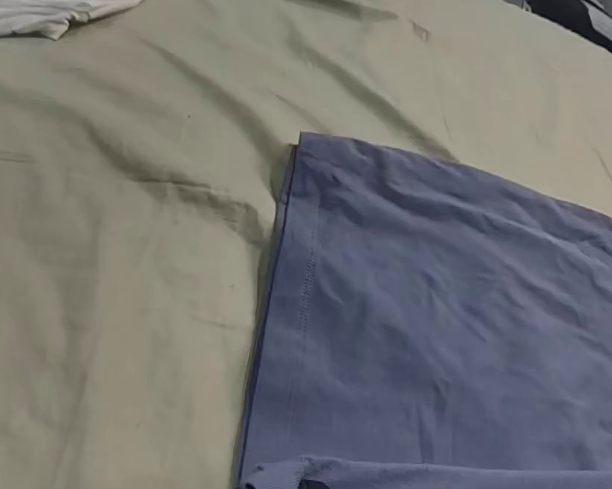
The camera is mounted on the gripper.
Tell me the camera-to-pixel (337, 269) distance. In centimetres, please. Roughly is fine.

22 centimetres, roughly.

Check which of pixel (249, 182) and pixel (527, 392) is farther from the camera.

Pixel (249, 182) sits farther back.

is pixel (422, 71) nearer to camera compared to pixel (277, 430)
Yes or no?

No.

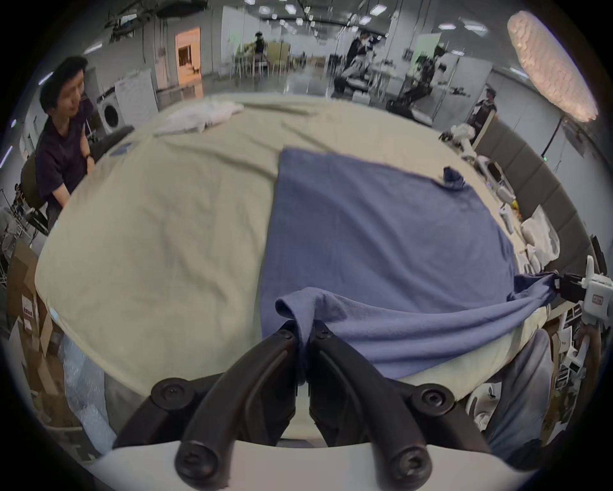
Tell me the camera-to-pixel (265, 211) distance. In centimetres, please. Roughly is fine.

25 centimetres, roughly.

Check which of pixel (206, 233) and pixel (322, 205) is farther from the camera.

Pixel (322, 205) sits farther back.

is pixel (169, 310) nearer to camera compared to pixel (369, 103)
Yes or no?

Yes.

